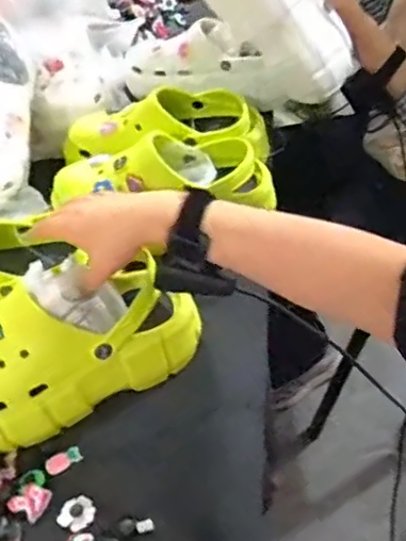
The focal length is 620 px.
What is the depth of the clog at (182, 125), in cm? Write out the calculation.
Edges: (68, 130), (267, 126)
Physical span ≈ 25.1 cm
Apparent span = sqrt((267 - 68)^2 + (130 - 126)^2) = 199 px
Distance = focal length * physical span / apparent span = 620 * 25.1 / 199 = 78.2 cm
